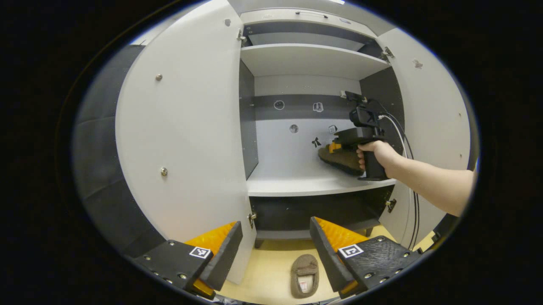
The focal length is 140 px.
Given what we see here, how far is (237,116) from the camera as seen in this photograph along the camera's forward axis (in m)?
0.270

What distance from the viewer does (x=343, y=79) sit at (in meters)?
0.414

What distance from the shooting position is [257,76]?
0.446 m

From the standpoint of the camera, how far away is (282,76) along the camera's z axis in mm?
441

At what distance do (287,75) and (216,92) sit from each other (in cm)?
37.8

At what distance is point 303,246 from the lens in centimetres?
39.2

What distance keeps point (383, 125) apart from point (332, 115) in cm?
19.7

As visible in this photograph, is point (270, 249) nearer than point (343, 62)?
No

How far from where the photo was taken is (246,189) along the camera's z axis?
1.003 feet

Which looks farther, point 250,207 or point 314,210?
point 314,210

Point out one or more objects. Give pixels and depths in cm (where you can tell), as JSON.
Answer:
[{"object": "floor", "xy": [271, 275]}, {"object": "shoe cabinet", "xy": [314, 59], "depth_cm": 30.0}]

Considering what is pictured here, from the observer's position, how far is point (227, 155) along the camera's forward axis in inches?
8.89

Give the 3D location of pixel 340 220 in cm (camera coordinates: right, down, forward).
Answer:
(23.7, 26.3, 37.4)

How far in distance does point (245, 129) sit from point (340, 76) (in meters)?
0.440

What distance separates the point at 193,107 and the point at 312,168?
0.386 metres

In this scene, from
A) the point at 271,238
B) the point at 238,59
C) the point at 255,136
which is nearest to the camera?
the point at 238,59

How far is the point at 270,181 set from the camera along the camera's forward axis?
0.352 meters

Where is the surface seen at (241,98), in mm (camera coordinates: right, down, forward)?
(-82, -175, 335)
